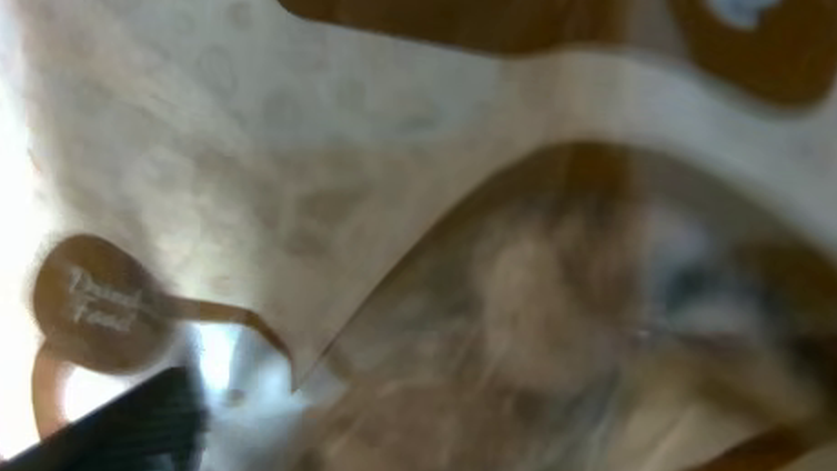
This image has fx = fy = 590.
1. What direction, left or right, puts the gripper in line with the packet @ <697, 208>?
right
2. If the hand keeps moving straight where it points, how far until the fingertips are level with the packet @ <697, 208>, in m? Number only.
0.011
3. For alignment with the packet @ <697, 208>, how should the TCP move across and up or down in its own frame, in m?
right: 0.042, then up: 0.030
